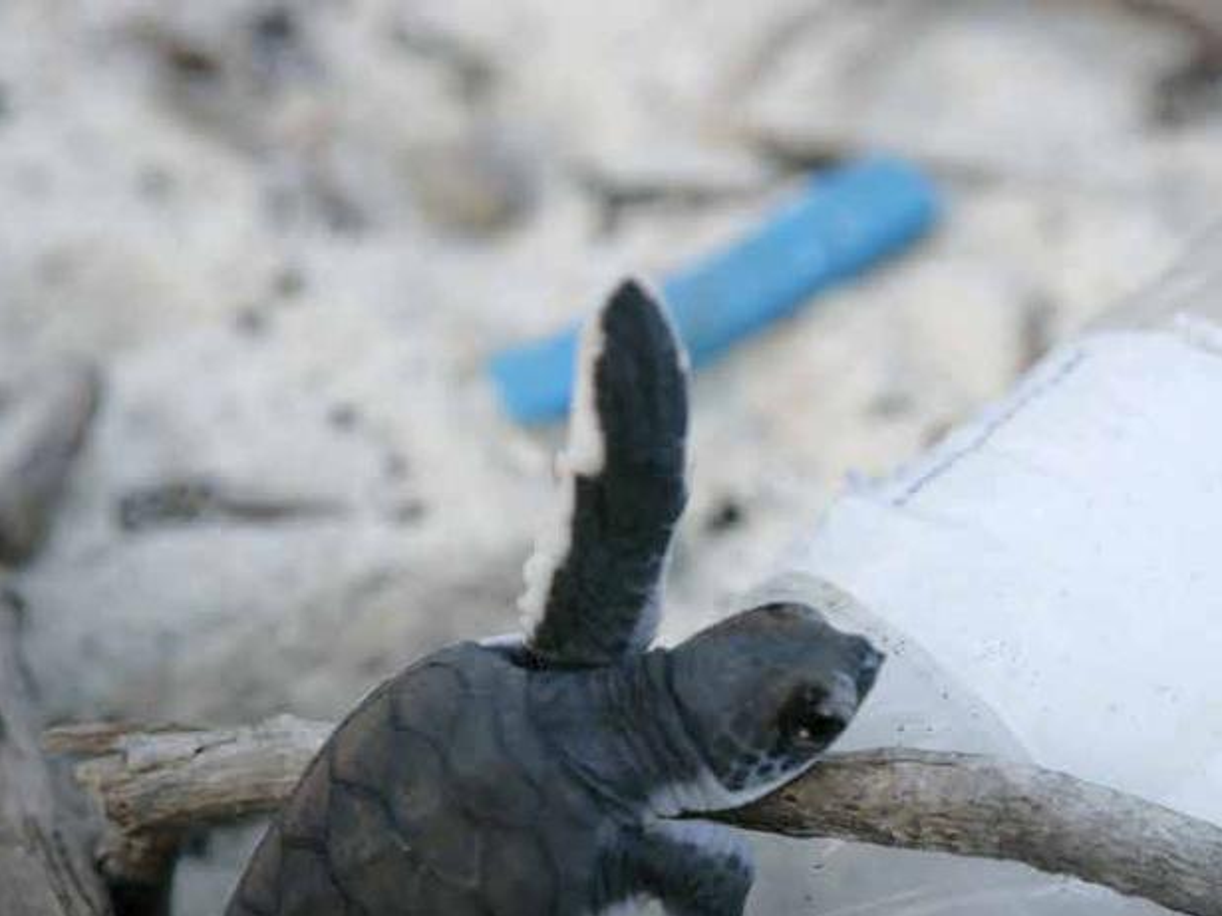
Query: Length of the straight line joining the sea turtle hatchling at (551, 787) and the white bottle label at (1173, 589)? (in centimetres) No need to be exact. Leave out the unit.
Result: 8
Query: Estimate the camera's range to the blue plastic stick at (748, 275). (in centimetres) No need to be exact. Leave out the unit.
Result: 46
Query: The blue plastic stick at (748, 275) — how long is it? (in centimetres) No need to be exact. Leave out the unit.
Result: 7
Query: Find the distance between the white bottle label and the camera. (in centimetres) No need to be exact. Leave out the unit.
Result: 33
